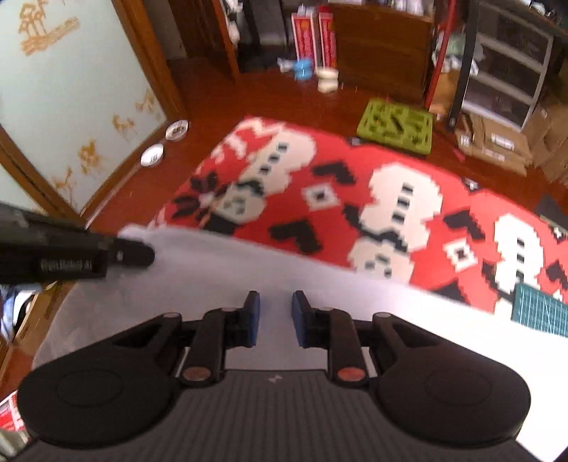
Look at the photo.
- nearer item, the white garment @ <213, 269> vs pixel <267, 40>: the white garment @ <213, 269>
- depth reading for pixel <88, 388>: 4.0 centimeters
- depth reading for pixel <55, 176>: 79.7 centimeters
- pixel <397, 208> z-depth: 19.9 centimeters
- distance camera to pixel <462, 93>: 76.9 centimeters
- spatial distance the white garment @ <213, 269> to pixel <397, 208>: 15.1 centimeters
